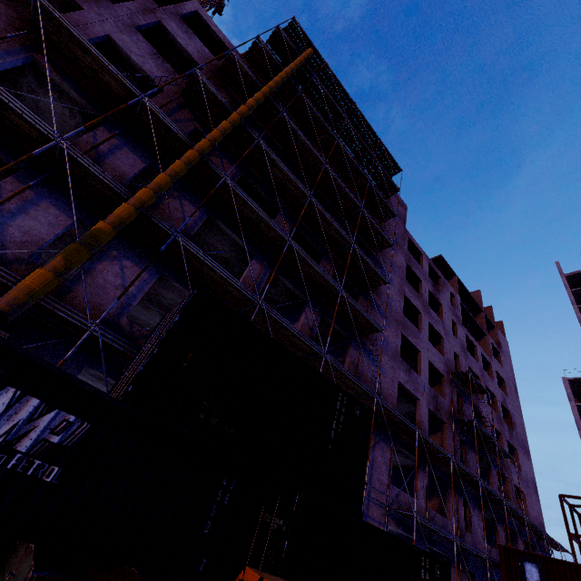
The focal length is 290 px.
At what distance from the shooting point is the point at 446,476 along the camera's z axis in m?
20.0

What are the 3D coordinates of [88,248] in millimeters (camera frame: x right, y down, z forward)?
(-4818, -1007, 6930)

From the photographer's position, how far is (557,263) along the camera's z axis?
5997 cm

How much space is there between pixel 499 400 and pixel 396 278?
2112 centimetres

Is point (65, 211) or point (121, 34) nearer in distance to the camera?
point (65, 211)

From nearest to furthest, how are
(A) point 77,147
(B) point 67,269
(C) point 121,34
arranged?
1. (B) point 67,269
2. (A) point 77,147
3. (C) point 121,34

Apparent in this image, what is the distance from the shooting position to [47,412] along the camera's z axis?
393 centimetres

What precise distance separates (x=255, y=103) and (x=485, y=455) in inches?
1264

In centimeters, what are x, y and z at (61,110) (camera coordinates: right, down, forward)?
(-978, -769, 1239)

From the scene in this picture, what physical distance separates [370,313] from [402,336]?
176 inches

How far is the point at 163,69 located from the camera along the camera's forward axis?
47.4 ft

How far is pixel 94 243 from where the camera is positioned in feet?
23.2

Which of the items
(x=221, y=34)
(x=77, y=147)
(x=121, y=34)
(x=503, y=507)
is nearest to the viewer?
(x=77, y=147)

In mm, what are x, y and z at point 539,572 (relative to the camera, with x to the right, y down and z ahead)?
(13779, 15586, 16062)

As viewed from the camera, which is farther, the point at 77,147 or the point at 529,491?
the point at 529,491

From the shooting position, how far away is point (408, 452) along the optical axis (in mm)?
17984

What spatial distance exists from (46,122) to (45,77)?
222 centimetres

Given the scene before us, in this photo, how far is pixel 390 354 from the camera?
66.3ft

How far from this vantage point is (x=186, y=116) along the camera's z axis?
14469mm

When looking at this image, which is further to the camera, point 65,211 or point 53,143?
point 65,211

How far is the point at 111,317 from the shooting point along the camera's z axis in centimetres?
947

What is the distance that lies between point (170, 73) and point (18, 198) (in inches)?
403

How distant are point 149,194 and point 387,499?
17761 millimetres
